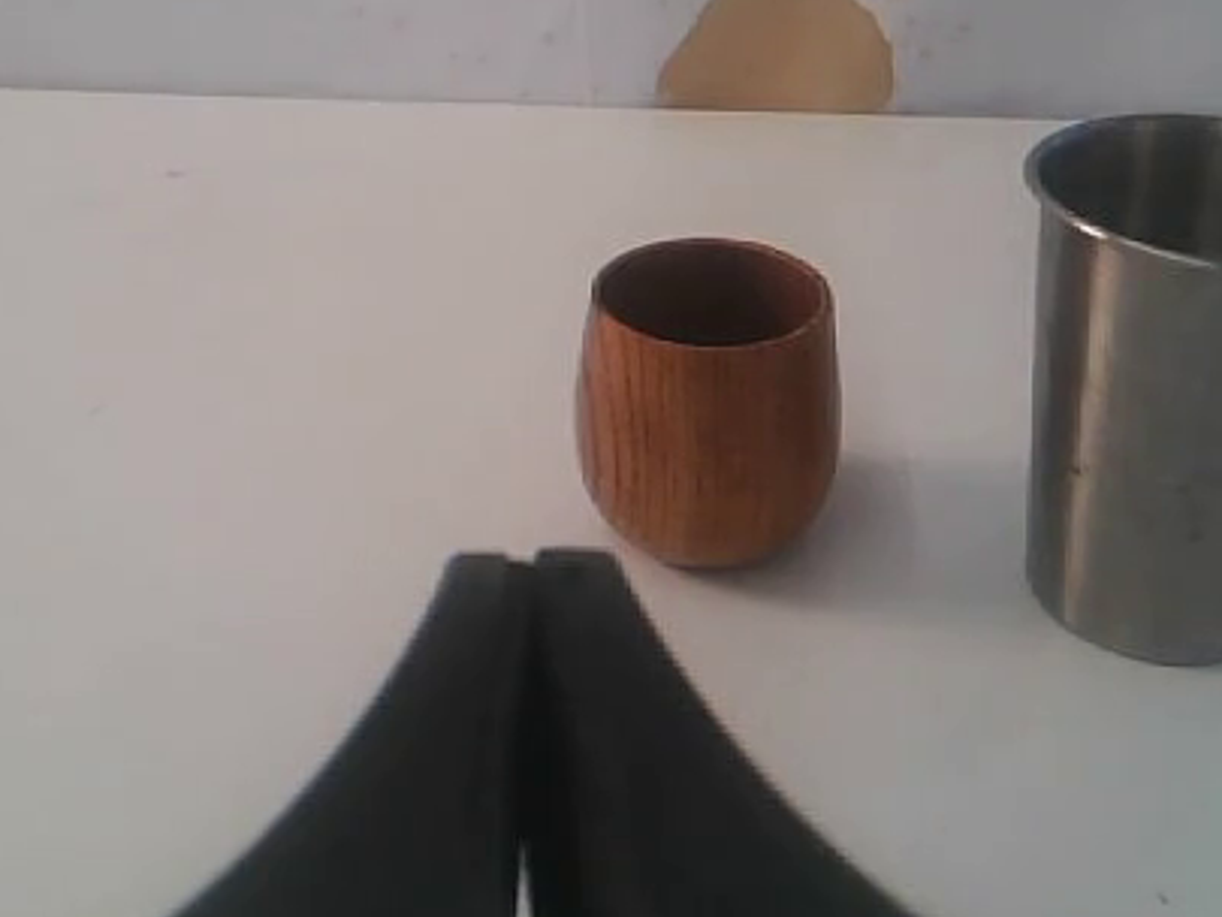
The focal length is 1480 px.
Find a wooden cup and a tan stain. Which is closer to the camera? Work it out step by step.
Wooden cup: pixel (707, 381), depth ≈ 37.7 cm
Tan stain: pixel (782, 40), depth ≈ 71.4 cm
Compare the depths: 37.7 < 71.4
Closer: wooden cup
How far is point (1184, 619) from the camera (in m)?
0.371
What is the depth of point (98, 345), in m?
0.541
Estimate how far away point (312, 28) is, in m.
0.745
